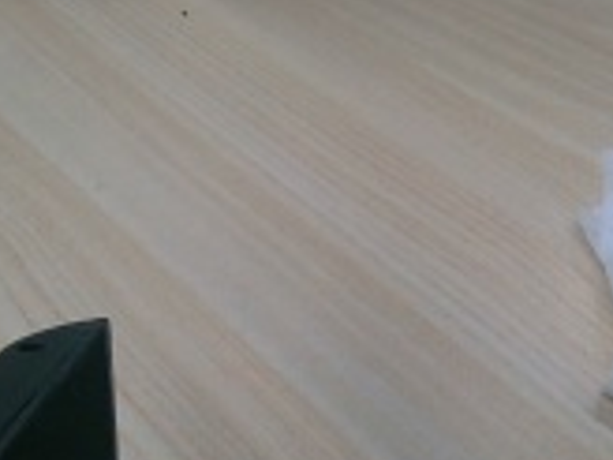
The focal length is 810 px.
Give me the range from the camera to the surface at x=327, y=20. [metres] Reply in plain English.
From where the picture was taken, the surface at x=327, y=20 is about 0.213 m away.
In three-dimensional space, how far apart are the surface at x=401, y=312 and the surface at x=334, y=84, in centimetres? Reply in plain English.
Straight-line distance, the surface at x=401, y=312 to the surface at x=334, y=84: 6.7 cm.
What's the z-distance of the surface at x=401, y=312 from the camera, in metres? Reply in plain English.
The surface at x=401, y=312 sits 0.154 m from the camera.
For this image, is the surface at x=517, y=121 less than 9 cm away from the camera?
no
